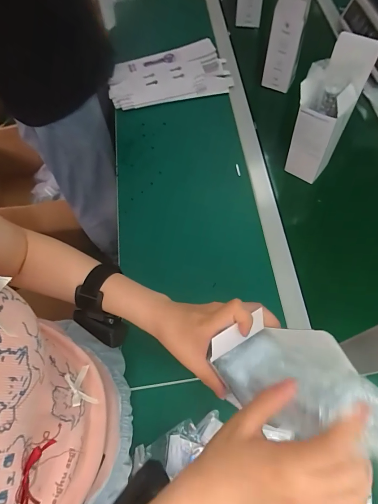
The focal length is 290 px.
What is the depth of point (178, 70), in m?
0.739
